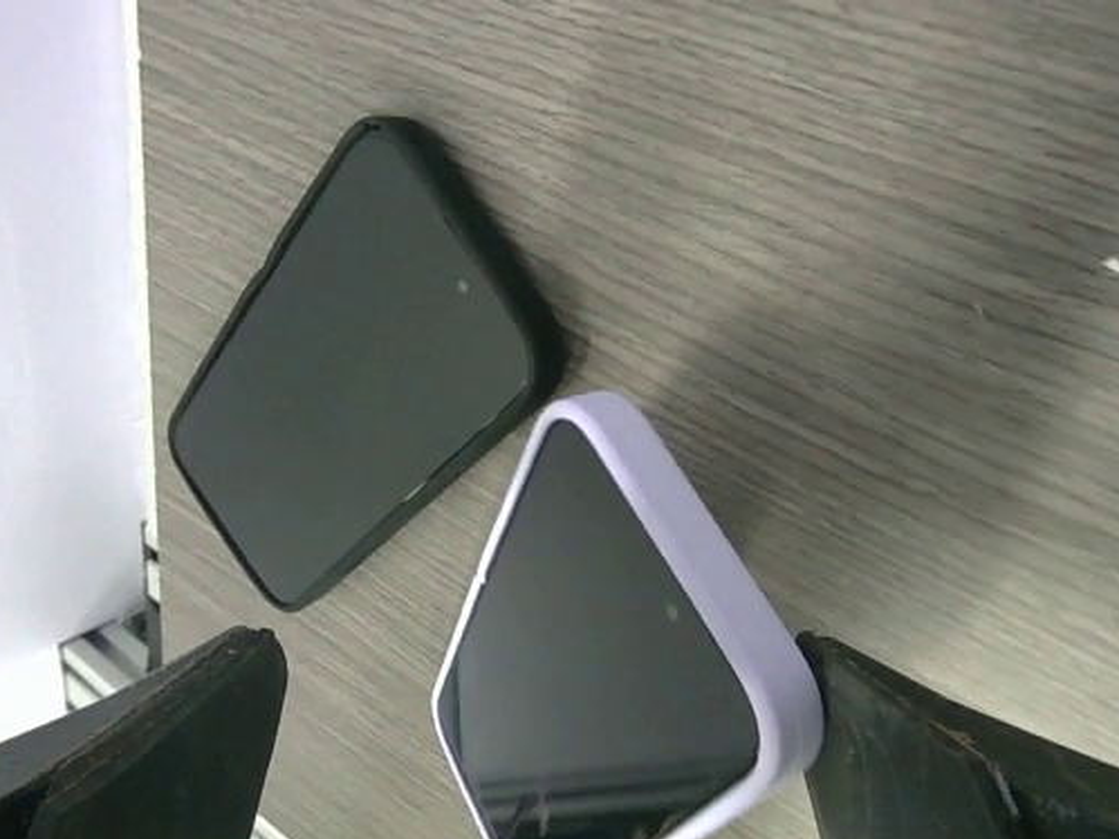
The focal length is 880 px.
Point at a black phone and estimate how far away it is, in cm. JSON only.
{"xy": [389, 342], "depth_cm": 21.3}
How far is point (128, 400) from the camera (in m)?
0.379
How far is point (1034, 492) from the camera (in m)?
0.155
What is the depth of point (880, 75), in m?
0.144
